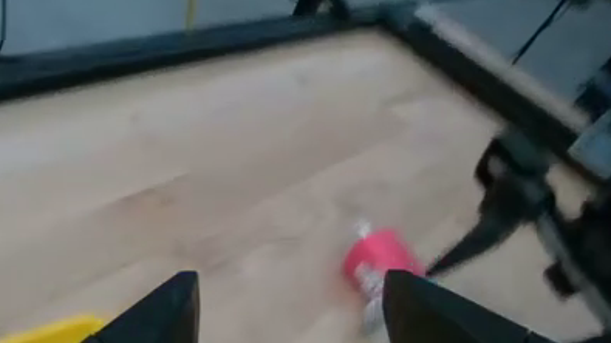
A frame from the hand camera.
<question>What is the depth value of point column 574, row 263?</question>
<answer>I'd say 31.2 cm.</answer>
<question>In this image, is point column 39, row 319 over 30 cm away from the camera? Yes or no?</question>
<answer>no</answer>
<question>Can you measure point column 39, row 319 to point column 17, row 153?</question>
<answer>Estimated: 12.4 cm.</answer>
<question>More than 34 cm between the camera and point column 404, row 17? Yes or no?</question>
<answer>yes</answer>
